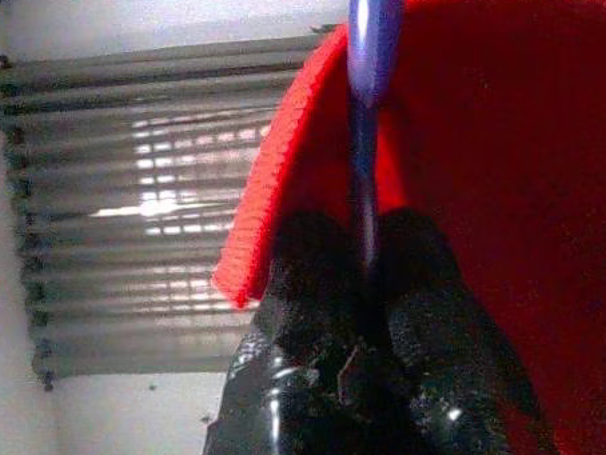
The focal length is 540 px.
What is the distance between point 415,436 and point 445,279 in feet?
0.066

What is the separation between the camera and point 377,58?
7.1 centimetres

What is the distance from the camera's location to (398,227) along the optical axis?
0.079 m

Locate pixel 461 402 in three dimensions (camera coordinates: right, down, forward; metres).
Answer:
(0.017, 0.018, 0.057)

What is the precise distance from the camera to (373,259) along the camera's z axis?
2.99 inches

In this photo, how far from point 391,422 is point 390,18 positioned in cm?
5.0

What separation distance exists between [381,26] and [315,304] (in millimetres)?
37

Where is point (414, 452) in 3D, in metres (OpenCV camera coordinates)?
(0.012, 0.024, 0.060)

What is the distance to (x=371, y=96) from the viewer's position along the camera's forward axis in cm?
7.3

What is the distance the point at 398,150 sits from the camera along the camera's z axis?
0.340 feet

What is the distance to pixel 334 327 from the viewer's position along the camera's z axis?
0.066 m

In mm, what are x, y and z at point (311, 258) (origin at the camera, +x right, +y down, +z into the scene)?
(1, 4, 74)

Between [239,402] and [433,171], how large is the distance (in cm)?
6.4

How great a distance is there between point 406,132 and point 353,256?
36 millimetres

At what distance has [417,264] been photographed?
72mm

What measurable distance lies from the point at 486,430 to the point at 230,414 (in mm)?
27

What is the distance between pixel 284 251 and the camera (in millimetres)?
75

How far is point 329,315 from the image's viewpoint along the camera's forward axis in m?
0.067
